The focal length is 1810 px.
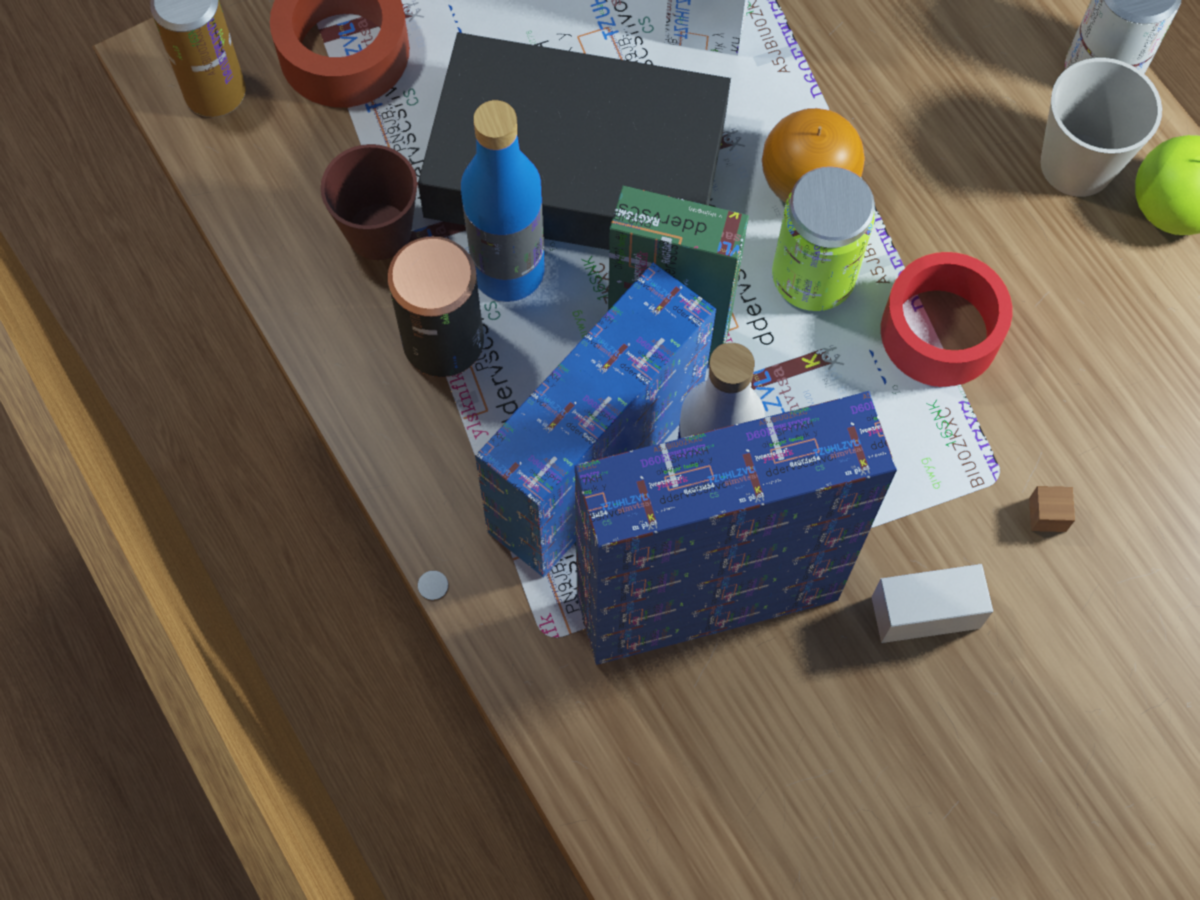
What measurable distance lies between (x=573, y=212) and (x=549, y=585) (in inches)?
11.80

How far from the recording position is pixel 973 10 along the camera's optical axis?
1.584 meters

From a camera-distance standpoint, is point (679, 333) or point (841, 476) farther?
point (679, 333)

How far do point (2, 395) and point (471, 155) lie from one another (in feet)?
1.819

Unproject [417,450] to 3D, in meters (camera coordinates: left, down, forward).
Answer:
(0.144, 0.000, 1.430)

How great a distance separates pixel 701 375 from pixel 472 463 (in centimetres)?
19.4

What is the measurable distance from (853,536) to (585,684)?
253mm

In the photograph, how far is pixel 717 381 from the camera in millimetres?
1207

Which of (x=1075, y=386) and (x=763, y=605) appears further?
(x=1075, y=386)

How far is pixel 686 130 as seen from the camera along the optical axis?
1.470 meters

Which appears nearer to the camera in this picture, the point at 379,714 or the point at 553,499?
the point at 553,499

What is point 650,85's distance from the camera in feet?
4.873

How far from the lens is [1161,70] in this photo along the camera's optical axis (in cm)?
258.2

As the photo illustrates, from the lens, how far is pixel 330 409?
1.442 meters

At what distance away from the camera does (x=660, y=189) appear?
1.450m

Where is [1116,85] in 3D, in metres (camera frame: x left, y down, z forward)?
(-0.421, -0.297, 1.476)

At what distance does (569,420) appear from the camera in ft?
4.133
